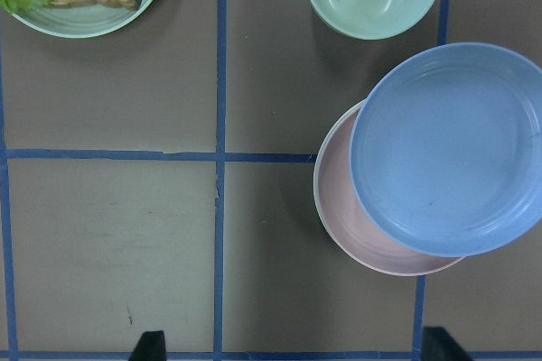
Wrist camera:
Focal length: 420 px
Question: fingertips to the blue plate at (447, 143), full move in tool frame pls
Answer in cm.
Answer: 17.2 centimetres to the right, 7.2 centimetres up and 26.4 centimetres forward

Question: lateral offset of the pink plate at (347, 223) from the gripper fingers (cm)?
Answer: 8.6 centimetres to the right

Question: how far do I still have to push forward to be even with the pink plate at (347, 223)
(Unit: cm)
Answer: ~31.4 centimetres

